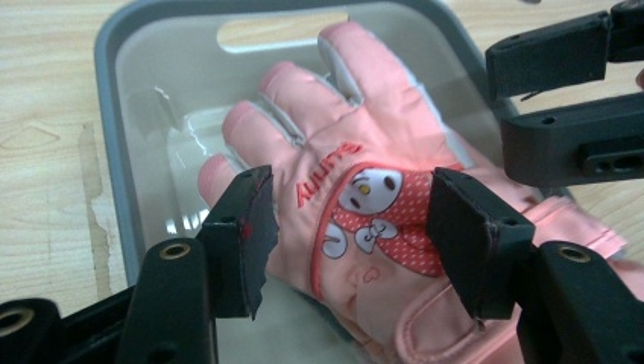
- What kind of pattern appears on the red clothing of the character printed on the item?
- The character's red clothing is covered with small white dots.
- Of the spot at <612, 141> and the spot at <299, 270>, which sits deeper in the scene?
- The spot at <299, 270>.
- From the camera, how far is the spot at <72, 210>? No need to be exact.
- Approximately 20 cm.
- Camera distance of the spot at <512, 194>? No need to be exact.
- Approximately 10 cm.
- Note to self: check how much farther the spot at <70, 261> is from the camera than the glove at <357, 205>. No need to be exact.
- Approximately 9 cm.
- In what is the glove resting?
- The glove is resting in a gray plastic tray.
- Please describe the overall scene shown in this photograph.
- A pink padded glove decorated with a white and red cartoon character lies in a gray plastic tray on a light wood-grain surface. Black mechanical gripper parts are visible in the foreground, and additional black parts appear at the upper right.
